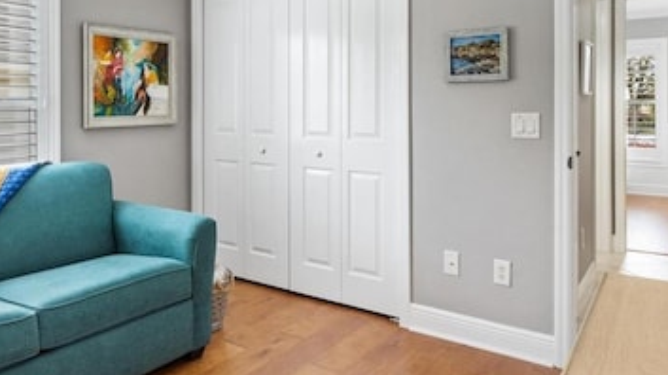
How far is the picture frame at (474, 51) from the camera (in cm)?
294.7
